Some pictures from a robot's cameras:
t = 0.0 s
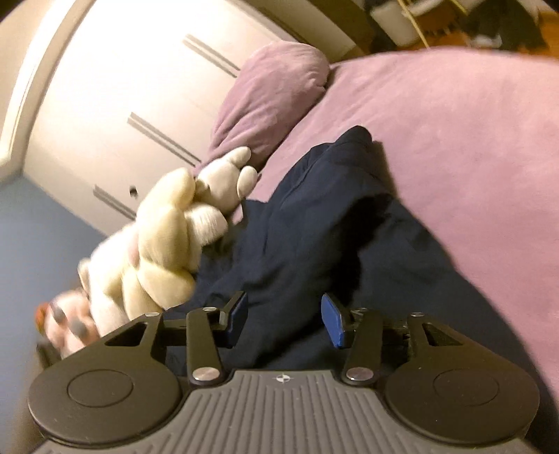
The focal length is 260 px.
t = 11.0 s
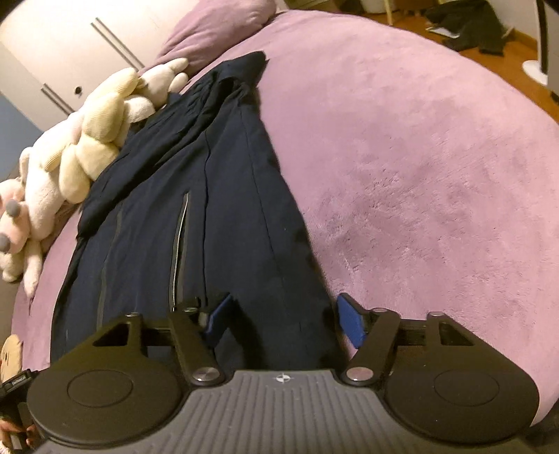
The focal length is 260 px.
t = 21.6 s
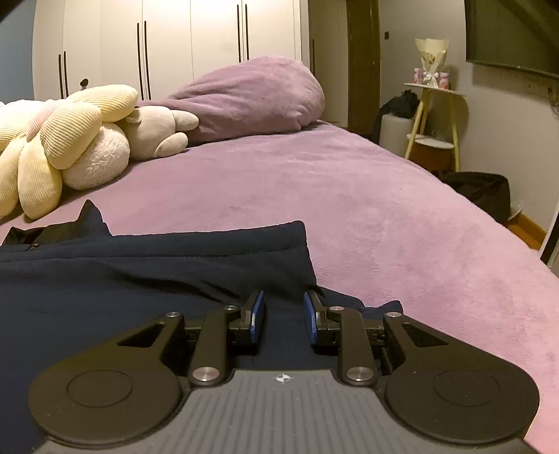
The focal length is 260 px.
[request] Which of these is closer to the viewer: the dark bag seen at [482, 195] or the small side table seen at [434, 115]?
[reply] the dark bag
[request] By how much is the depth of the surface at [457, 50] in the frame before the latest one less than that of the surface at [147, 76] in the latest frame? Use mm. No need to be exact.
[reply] 647 mm
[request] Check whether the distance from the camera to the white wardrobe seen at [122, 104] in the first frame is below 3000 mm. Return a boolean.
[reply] true
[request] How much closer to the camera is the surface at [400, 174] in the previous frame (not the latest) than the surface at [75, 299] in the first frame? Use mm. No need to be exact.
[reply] 858 mm
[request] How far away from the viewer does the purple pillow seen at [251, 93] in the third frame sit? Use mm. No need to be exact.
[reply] about 616 mm
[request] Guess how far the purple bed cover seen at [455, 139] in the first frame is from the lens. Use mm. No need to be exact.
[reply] about 205 mm
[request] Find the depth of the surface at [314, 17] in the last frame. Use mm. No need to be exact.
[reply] about 2548 mm
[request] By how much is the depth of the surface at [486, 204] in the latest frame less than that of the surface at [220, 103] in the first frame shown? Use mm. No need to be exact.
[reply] 680 mm
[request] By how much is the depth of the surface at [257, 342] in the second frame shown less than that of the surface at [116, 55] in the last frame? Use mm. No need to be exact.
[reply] 1228 mm
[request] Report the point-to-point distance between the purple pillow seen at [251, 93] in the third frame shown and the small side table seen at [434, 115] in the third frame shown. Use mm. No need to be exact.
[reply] about 1760 mm
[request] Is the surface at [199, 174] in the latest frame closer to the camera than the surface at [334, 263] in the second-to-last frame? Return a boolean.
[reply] false
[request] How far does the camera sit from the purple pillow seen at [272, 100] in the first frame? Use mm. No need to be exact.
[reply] about 649 mm
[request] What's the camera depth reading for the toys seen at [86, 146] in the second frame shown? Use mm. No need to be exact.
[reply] about 607 mm
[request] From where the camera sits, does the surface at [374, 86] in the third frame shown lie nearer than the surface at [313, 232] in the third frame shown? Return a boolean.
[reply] false
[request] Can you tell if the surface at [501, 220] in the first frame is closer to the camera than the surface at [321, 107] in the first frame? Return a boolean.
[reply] true
